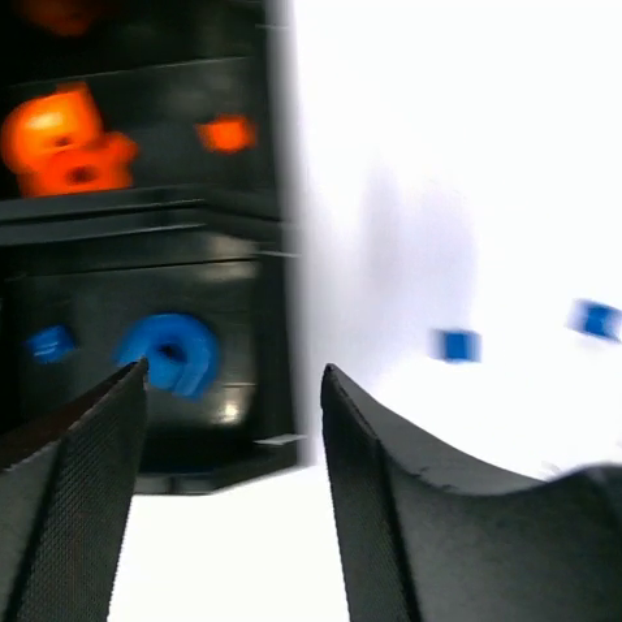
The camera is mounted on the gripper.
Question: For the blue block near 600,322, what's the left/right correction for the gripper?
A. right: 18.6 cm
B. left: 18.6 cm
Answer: A

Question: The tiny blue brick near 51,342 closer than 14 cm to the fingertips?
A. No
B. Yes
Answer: A

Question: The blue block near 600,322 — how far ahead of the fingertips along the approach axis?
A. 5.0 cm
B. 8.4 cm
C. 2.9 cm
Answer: B

